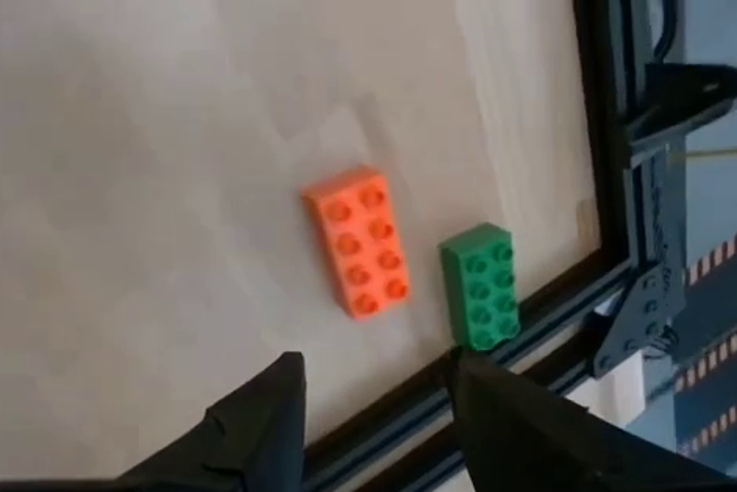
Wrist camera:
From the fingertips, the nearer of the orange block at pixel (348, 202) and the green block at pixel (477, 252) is the orange block.
